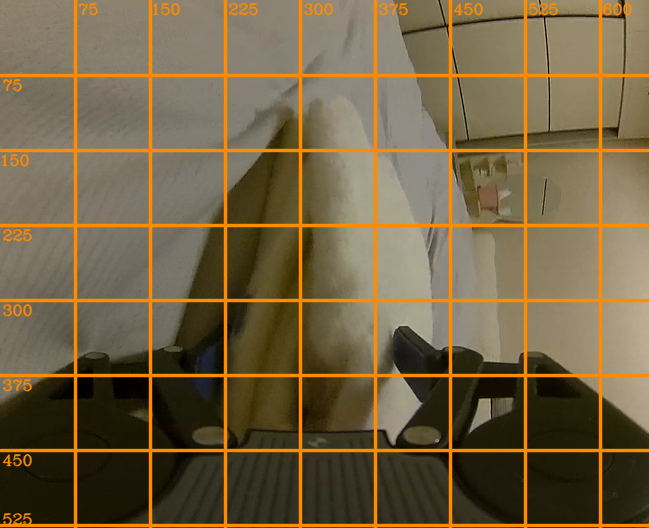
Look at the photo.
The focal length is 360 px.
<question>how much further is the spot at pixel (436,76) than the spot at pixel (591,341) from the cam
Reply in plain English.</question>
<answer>The spot at pixel (436,76) sits 0.50 m further back.</answer>
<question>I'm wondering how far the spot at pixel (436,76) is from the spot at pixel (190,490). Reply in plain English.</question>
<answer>About 2.40 m, straight-line.</answer>
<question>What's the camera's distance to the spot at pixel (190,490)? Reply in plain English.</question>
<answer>Approximately 0.05 m.</answer>
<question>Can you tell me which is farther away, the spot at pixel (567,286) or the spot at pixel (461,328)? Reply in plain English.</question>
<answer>Farther: the spot at pixel (567,286)</answer>
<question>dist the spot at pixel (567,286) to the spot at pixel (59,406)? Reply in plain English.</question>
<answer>They're about 2.13 m apart.</answer>
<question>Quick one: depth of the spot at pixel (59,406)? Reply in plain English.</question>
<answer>About 0.06 m.</answer>
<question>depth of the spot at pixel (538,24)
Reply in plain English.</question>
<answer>About 1.51 m from the camera.</answer>
